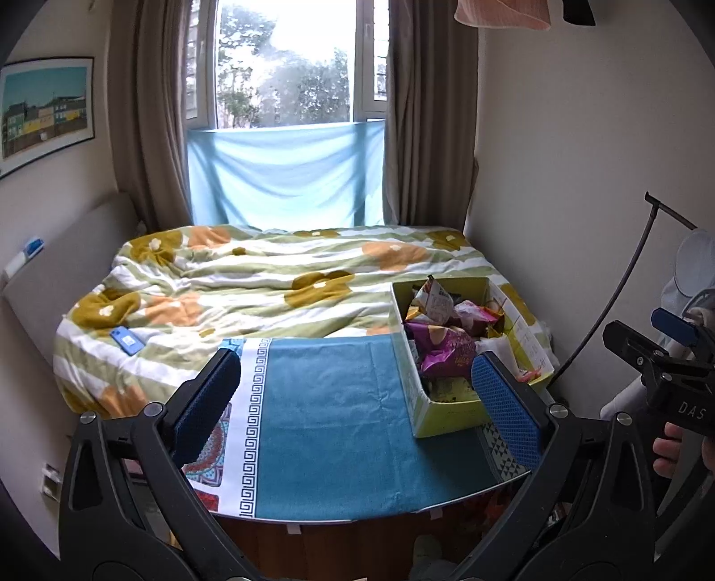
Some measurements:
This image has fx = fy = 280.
[request] What depth would a depth sensor at the camera report for the spot at pixel (493, 231)? Report lengths in inches. Answer in a sentence.
[reply] Seen from the camera, the spot at pixel (493, 231) lies at a depth of 53.0 inches.
[request] If you stretched a string from the spot at pixel (136, 256) straight to the bed @ (250, 286), how long would it be? Report lengths in inches. Answer in a sentence.
[reply] The Euclidean distance from the spot at pixel (136, 256) to the bed @ (250, 286) measures 25.5 inches.
[request] Is the bed @ (250, 286) less than 60 inches from the camera? (Y/N)
[reply] Y.
[request] The spot at pixel (453, 261) is less than 120 inches from camera, true? (Y/N)
[reply] Y.
[request] camera to the spot at pixel (136, 256) distance pls
Report lengths in inches. Answer in a sentence.
[reply] In camera coordinates, the spot at pixel (136, 256) has a depth of 40.9 inches.
[request] How far back from the lens is the spot at pixel (466, 69)? Report lengths in inches. Answer in a sentence.
[reply] The picture puts the spot at pixel (466, 69) at a depth of 43.9 inches.
[request] Please report the distance between the lens and the spot at pixel (216, 167). Report lengths in inches. Answer in a sentence.
[reply] The estimated depth of the spot at pixel (216, 167) from the camera is 56.2 inches.
[request] Do you think the spot at pixel (455, 312) or the spot at pixel (302, 452) is closer to the camera? Answer in a sentence.
[reply] Looking at the spot at pixel (455, 312) and the spot at pixel (302, 452), what sits nearer the lens is the spot at pixel (302, 452).
